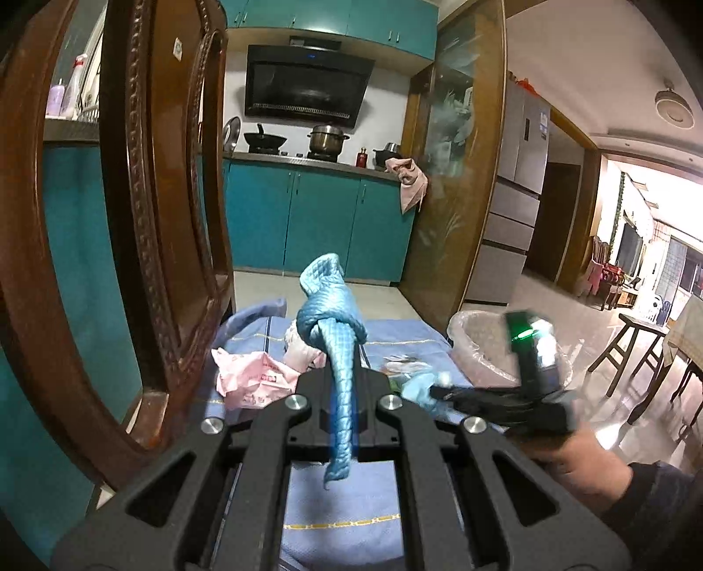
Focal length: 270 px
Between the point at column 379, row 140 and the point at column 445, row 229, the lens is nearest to the point at column 445, row 229.
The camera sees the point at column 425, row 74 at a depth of 1.61 metres.
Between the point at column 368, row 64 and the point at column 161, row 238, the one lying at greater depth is the point at column 368, row 64.
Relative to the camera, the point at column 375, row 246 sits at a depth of 1.83 metres.
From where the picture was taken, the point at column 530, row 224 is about 1.77 metres away.
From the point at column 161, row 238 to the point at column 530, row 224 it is 2.35 metres.
